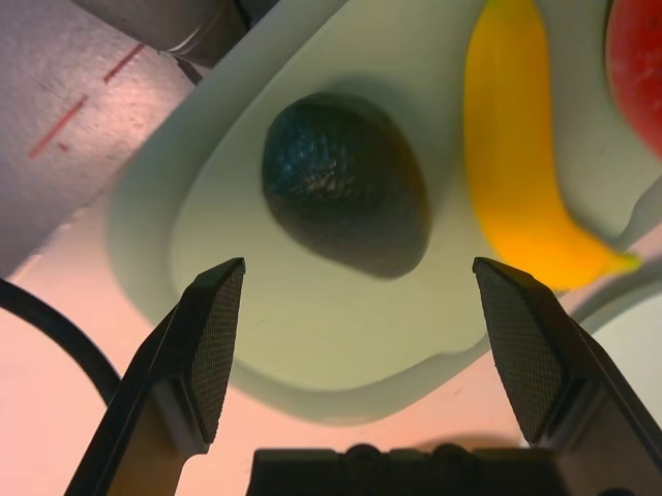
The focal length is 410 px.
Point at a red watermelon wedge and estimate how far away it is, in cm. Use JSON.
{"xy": [633, 52], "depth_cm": 16.1}
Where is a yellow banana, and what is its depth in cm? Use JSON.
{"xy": [528, 224], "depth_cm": 18.1}
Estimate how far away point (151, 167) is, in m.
0.174
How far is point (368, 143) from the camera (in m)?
0.145
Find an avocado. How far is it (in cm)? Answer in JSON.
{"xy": [343, 186], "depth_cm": 14.3}
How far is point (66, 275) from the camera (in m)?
0.191
